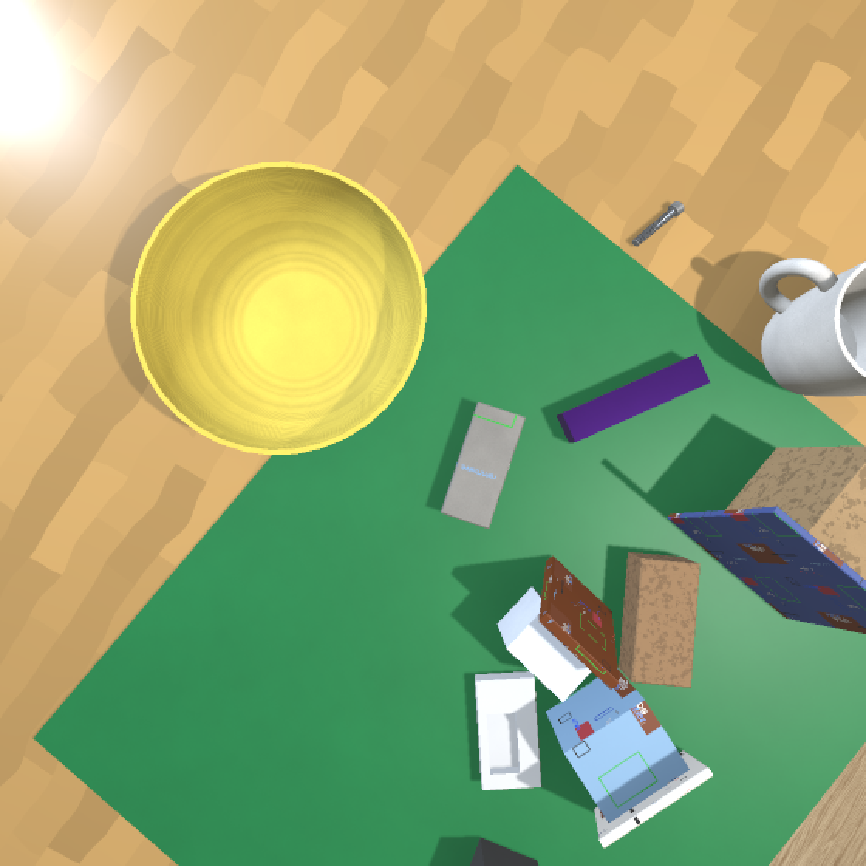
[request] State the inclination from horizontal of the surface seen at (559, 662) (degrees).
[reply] approximately 0°
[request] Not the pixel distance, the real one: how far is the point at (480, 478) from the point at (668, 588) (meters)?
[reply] approximately 0.135 meters
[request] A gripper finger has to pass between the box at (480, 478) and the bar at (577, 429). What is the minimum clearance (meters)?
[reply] approximately 0.023 meters
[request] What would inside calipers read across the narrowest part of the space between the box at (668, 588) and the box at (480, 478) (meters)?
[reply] approximately 0.095 meters
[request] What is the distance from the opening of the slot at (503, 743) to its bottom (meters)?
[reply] approximately 0.007 meters
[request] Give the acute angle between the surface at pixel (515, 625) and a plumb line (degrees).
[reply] approximately 1°
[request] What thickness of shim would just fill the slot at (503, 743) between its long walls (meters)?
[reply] approximately 0.019 meters
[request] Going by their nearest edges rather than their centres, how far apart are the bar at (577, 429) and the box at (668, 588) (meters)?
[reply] approximately 0.082 meters
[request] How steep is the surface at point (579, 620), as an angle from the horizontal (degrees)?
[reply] approximately 69°
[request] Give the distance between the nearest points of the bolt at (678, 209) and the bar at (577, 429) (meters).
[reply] approximately 0.082 meters
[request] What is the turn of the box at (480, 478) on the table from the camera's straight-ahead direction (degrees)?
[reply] approximately 21°
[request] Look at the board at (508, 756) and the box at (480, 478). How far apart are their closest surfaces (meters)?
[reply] approximately 0.097 meters
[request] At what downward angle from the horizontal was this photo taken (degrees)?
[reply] approximately 88°
